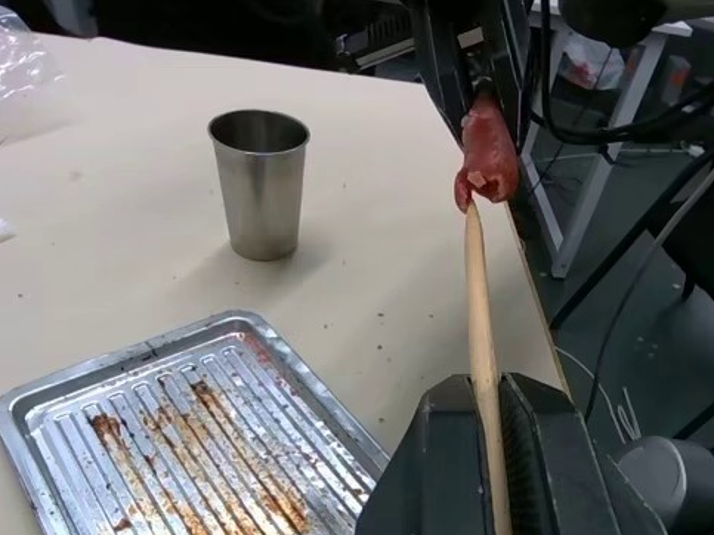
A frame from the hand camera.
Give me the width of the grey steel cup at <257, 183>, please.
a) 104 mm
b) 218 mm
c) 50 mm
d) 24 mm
c
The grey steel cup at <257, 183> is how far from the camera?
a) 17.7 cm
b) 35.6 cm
b
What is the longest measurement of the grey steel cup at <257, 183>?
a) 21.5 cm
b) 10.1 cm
b
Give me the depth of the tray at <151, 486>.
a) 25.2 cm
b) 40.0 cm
a
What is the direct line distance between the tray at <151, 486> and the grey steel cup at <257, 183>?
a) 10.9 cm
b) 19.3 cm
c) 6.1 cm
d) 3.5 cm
b
